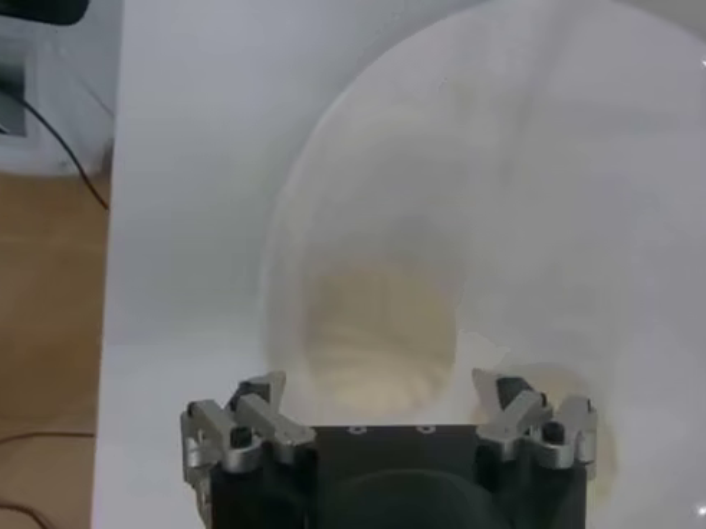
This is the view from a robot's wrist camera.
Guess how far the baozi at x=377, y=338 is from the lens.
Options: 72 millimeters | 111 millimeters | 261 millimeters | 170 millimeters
261 millimeters
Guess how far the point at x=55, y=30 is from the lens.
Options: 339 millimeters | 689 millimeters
689 millimeters
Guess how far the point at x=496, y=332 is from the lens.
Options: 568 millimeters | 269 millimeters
269 millimeters
